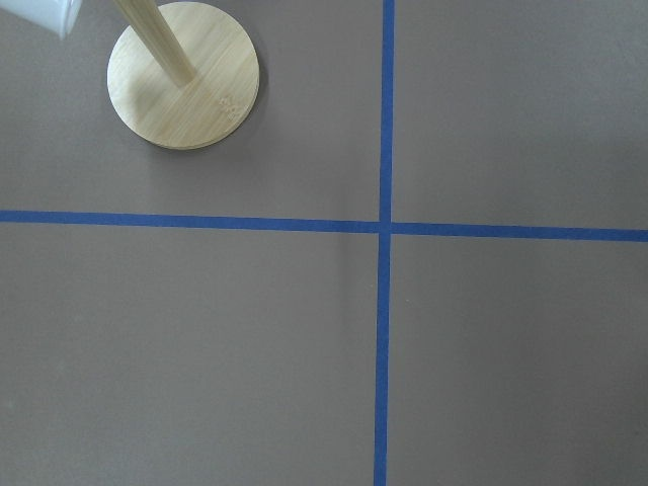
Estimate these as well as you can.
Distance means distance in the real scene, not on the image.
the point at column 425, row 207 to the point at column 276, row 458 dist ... 0.238 m
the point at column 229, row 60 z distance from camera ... 0.395 m
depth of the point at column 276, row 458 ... 0.378 m
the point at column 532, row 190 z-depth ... 0.396 m
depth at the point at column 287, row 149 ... 0.400 m
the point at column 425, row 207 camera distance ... 0.395 m
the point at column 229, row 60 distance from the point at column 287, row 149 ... 0.088 m
